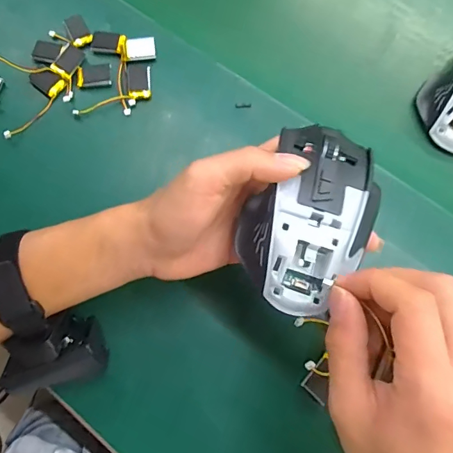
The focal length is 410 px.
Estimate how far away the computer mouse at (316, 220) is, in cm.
24.8
